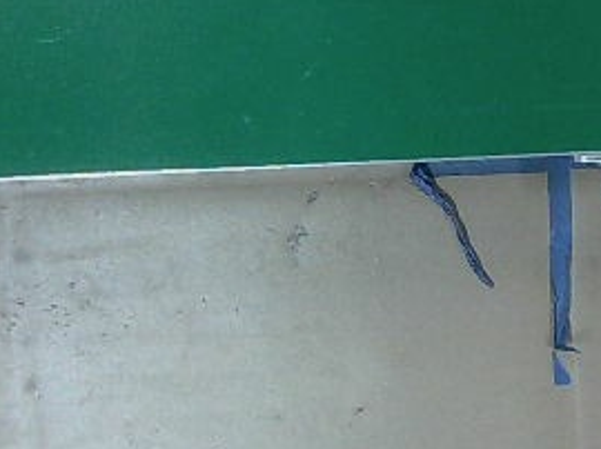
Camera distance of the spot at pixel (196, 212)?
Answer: Approximately 48.1 centimetres.
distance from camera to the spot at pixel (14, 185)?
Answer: 49.4 centimetres or so.
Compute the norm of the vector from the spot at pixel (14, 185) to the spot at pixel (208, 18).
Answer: Approximately 14.9 centimetres.
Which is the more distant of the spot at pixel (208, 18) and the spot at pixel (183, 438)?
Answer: The spot at pixel (183, 438) is further.
